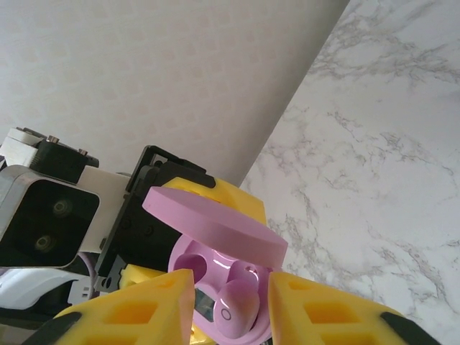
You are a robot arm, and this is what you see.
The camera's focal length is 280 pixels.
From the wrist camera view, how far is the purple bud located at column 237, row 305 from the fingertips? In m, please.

0.015 m

